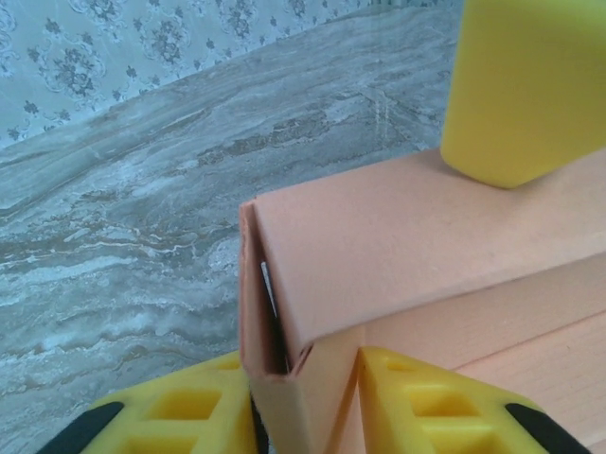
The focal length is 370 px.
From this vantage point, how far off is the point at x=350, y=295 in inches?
3 in
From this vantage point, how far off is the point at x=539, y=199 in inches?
3 in
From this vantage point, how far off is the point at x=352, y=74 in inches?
16 in
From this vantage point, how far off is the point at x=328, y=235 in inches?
3 in
